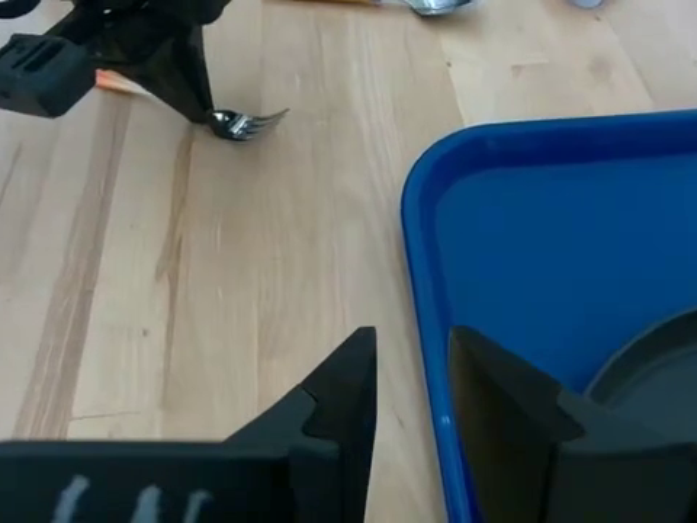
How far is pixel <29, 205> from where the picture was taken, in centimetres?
29.9 centimetres

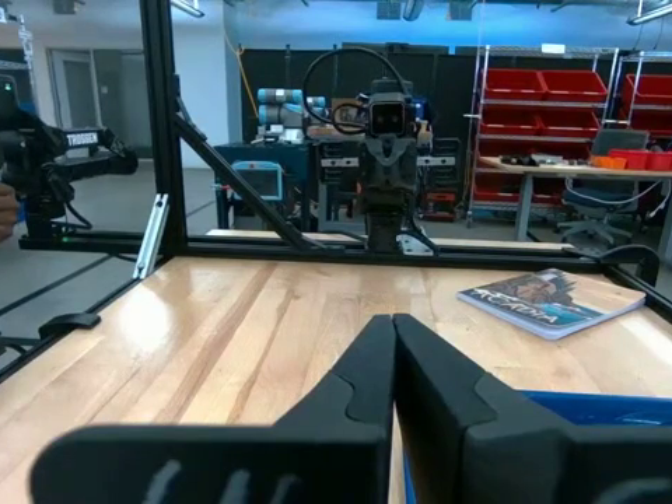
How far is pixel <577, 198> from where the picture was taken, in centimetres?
339.9 centimetres

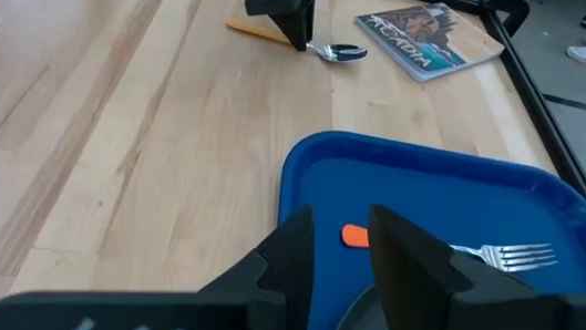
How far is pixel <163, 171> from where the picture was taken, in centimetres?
32.6 centimetres

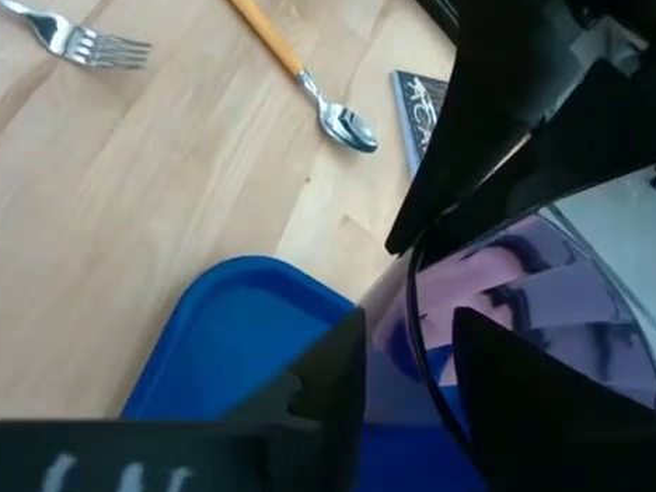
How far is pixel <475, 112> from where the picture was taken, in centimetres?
10.7 centimetres

